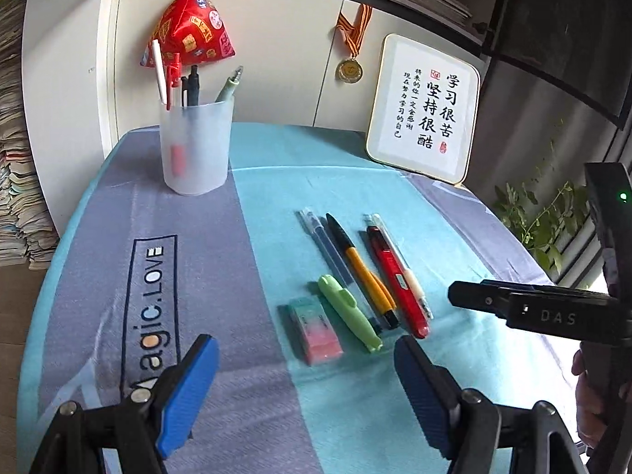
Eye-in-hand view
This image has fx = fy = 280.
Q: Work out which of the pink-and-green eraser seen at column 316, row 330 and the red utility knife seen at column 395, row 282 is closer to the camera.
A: pink-and-green eraser
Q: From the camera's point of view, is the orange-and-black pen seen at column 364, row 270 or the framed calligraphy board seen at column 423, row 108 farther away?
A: framed calligraphy board
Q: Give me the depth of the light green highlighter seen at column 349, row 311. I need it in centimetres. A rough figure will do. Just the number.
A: 19
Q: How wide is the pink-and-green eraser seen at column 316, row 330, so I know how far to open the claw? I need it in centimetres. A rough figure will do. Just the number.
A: 2
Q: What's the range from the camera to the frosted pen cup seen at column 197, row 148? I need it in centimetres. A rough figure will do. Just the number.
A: 23
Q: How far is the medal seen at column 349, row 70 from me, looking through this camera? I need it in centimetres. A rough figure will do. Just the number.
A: 57
